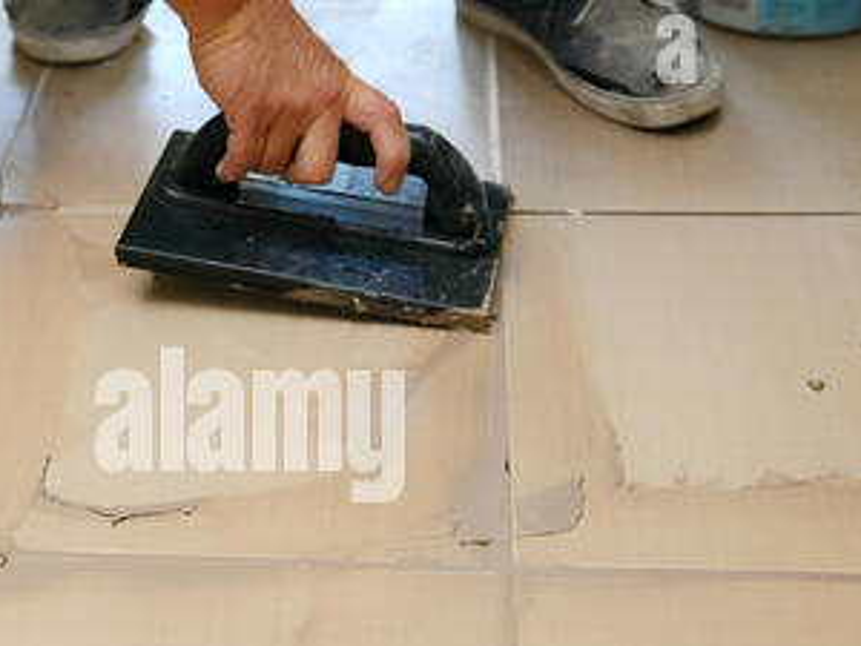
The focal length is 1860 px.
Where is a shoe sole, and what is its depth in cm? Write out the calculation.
Pixel: (78, 44)
Edges: (18, 50), (136, 35)
Span in pixels = sqrt((136 - 18)**2 + (50 - 35)**2) = 119 px
Real span ~ 10.6 cm
Distance from the camera = focal length * real span / span in pixels = 1860 * 10.6 / 119 = 165.7 cm
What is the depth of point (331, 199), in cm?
142.2
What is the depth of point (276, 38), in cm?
126.7
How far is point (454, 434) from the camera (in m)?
1.279
